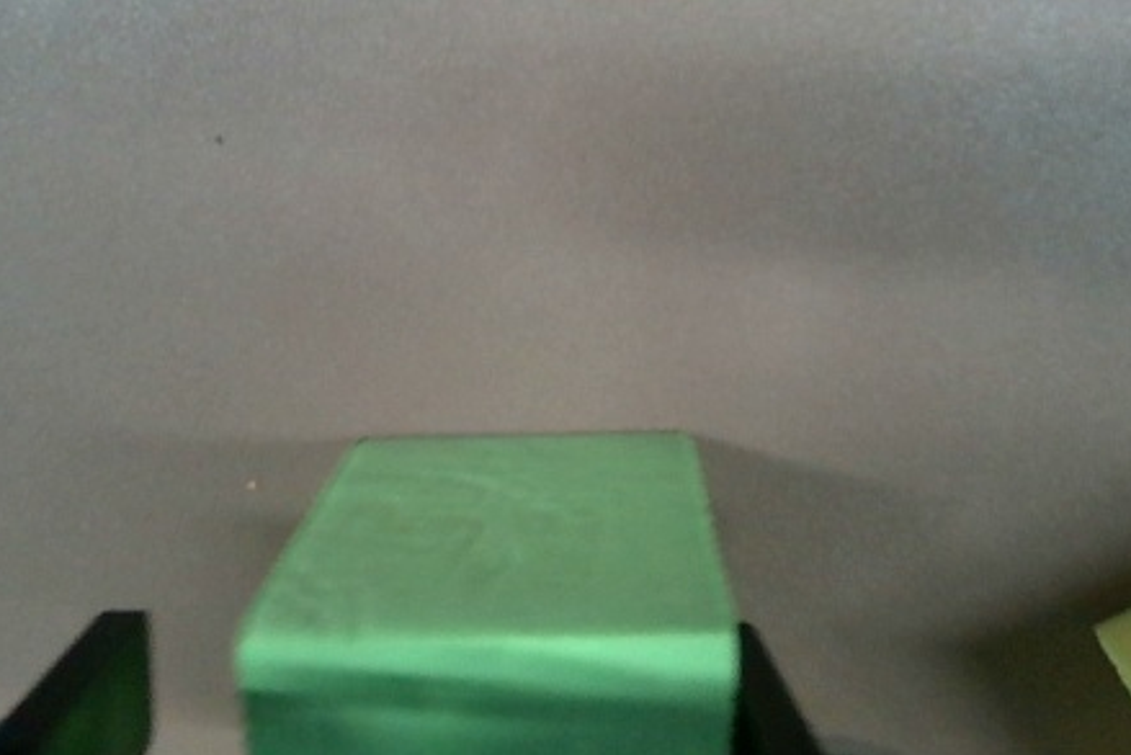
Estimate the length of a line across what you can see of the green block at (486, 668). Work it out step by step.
True size ≈ 5.8 cm
Endpoints: (238, 668), (735, 668)
Size in pixels = 735 − 238 = 497 px
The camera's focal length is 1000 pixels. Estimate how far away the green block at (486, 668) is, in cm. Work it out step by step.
Distance from the camera = focal length × true size / size in pixels = 1000 × 5.8 / 497 = 11.7 cm
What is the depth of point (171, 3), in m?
0.158
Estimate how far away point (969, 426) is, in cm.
16.3
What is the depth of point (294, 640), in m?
0.118
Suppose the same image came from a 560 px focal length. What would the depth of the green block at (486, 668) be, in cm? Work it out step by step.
Distance from the camera = focal length × true size / size in pixels = 560 × 5.8 / 497 = 6.5 cm
